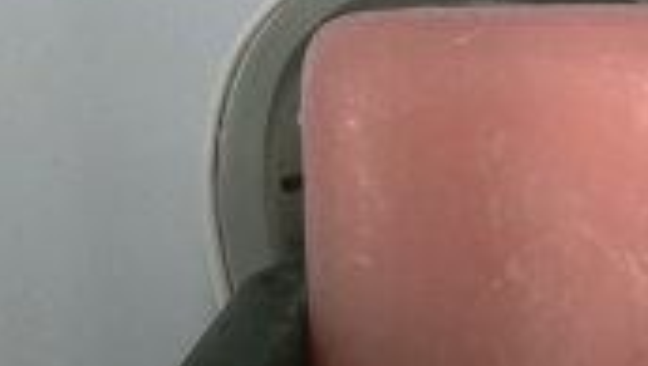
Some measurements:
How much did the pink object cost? I can't tell its price from the photo.
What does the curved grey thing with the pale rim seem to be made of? It looks like plastic, though metal is possible.
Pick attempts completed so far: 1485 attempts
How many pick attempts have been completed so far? 1485 attempts.
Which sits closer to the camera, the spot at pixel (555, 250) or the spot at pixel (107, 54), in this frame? the spot at pixel (555, 250)
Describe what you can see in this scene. A large pinkish block with rounded corners and light scuffs fills the right side of the view. Behind it is the curved edge of something grey with a pale rim, set against a plain pale grey-blue surface. A dark, blurry shape pokes in at the bottom, probably part of the gripper.
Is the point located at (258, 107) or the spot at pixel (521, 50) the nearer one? the spot at pixel (521, 50)
